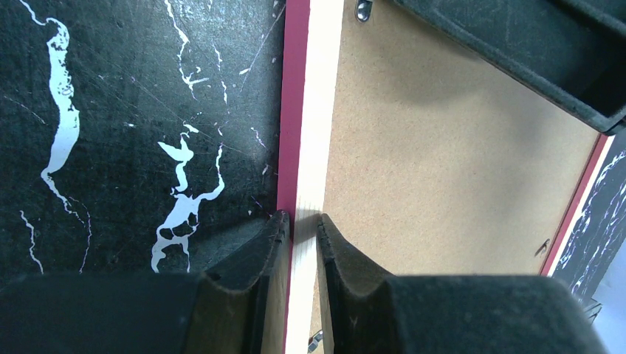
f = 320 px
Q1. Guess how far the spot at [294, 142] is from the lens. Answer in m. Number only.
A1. 0.137

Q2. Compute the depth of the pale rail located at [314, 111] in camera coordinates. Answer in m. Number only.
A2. 0.132

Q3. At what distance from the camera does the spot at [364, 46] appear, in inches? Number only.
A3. 5.4

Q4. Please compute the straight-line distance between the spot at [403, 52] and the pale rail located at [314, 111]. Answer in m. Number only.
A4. 0.056

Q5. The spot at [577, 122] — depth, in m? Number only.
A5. 0.273

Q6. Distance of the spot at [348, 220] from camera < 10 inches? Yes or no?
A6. yes

